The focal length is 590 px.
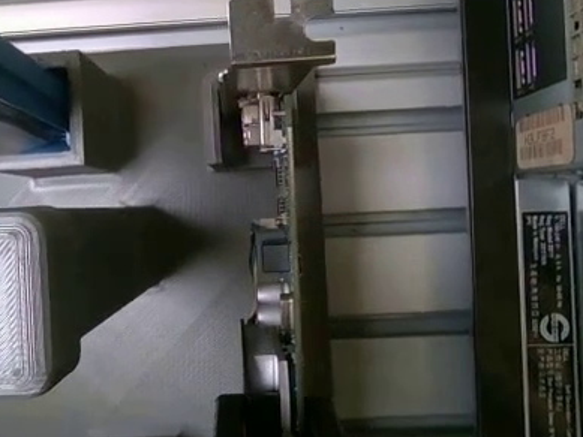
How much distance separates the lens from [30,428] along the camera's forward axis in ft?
0.727

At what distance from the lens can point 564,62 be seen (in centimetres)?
18.0

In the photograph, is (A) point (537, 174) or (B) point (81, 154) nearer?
(B) point (81, 154)

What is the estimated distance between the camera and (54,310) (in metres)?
0.089

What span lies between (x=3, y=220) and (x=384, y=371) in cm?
18.0

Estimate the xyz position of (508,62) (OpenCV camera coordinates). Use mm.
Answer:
(77, -56, 216)

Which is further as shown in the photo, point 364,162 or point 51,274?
point 364,162

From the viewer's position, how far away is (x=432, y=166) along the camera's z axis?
236mm

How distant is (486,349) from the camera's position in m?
0.220

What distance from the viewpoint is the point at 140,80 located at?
8.86 inches

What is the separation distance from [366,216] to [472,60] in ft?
0.227

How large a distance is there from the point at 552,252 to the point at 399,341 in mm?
64

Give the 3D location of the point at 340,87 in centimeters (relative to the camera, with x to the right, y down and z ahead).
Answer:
(1.9, -5.2, 23.4)

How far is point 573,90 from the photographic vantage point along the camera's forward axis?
176mm

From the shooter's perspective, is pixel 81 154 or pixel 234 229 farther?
pixel 234 229

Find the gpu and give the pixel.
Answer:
[303, 243]

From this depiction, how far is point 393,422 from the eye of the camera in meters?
0.237

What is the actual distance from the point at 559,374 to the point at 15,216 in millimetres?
197
